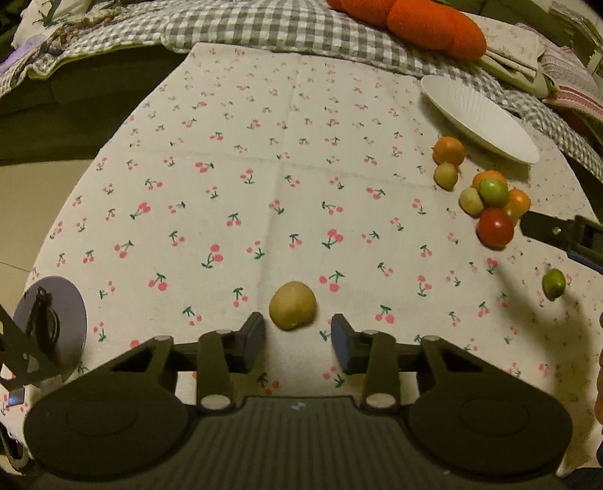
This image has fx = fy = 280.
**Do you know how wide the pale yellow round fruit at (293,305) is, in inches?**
About 1.1 inches.

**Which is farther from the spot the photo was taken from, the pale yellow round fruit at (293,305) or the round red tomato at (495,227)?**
The round red tomato.

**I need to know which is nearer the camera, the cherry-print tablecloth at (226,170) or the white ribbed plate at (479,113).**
The cherry-print tablecloth.

